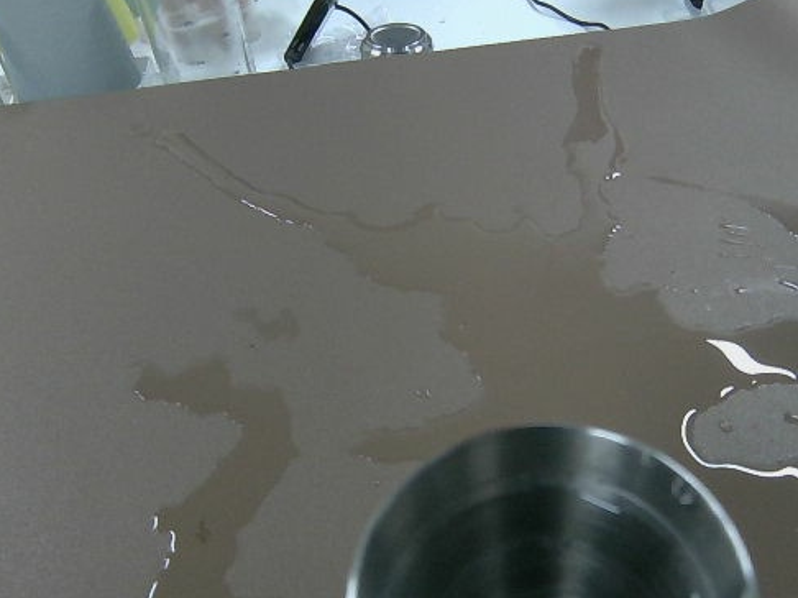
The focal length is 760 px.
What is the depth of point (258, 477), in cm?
24.2
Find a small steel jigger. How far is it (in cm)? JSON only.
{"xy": [552, 592], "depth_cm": 11.8}
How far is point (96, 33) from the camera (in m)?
0.46
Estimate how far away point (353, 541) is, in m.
0.23
